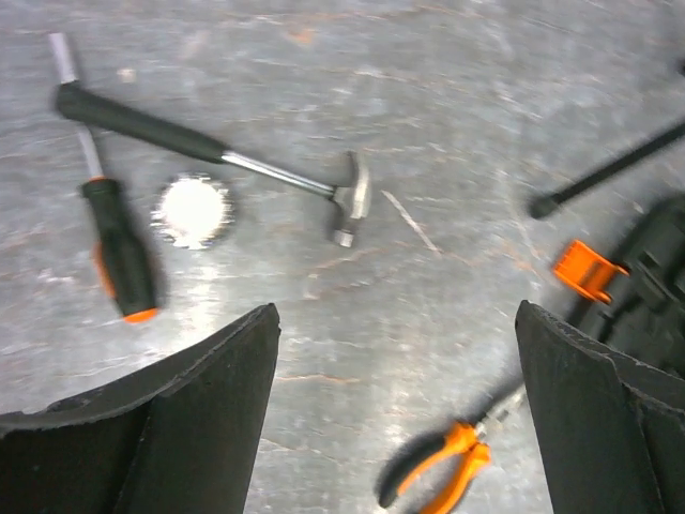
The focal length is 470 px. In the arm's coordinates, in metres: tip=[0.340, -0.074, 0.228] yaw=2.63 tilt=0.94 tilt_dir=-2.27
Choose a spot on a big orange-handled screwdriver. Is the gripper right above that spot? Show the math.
Big orange-handled screwdriver: at (121, 256)
Going straight down, the gripper lands at: (332, 293)
Gap right in the picture: about -0.139 m
Gap up in the picture: about 0.026 m
Picture right, in the arm's axes = (cos(yaw), sin(yaw)) = (cos(2.63), sin(2.63)) = (-0.872, 0.490)
Picture up, in the arm's axes = (-sin(yaw), cos(yaw)) = (-0.490, -0.872)
Move = gap right * picture right + gap up * picture up = -0.139 * (-0.872, 0.490) + 0.026 * (-0.490, -0.872) = (0.108, -0.091) m
New position = tip + move = (0.340, -0.074) + (0.108, -0.091) = (0.448, -0.165) m
Length of the move = sqrt(0.108^2 + (-0.091)^2) = 0.141 m
Lined up (within 0.02 m)? 0.141 >= 0.02, so no
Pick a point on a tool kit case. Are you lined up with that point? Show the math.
Tool kit case: at (682, 305)
Going straight down, the gripper lands at: (332, 293)
Gap right in the picture: about 0.323 m
Gap up in the picture: about -0.015 m
Picture right, in the arm's axes = (cos(yaw), sin(yaw)) = (cos(2.63), sin(2.63)) = (-0.872, 0.490)
Picture up, in the arm's axes = (-sin(yaw), cos(yaw)) = (-0.490, -0.872)
Move = gap right * picture right + gap up * picture up = 0.323 * (-0.872, 0.490) + (-0.015) * (-0.490, -0.872) = (-0.274, 0.171) m
New position = tip + move = (0.340, -0.074) + (-0.274, 0.171) = (0.066, 0.097) m
Length of the move = sqrt((-0.274)^2 + 0.171^2) = 0.323 m
Lined up (within 0.02 m)? 0.323 >= 0.02, so no
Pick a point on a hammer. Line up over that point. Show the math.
Hammer: at (86, 107)
Going straight down, the gripper lands at: (332, 293)
Gap right in the picture: about -0.161 m
Gap up in the picture: about 0.123 m
Picture right, in the arm's axes = (cos(yaw), sin(yaw)) = (cos(2.63), sin(2.63)) = (-0.872, 0.490)
Picture up, in the arm's axes = (-sin(yaw), cos(yaw)) = (-0.490, -0.872)
Move = gap right * picture right + gap up * picture up = -0.161 * (-0.872, 0.490) + 0.123 * (-0.490, -0.872) = (0.080, -0.186) m
New position = tip + move = (0.340, -0.074) + (0.080, -0.186) = (0.420, -0.260) m
Length of the move = sqrt(0.080^2 + (-0.186)^2) = 0.202 m
Lined up to begin with (within 0.02 m)? 0.202 >= 0.02, so no
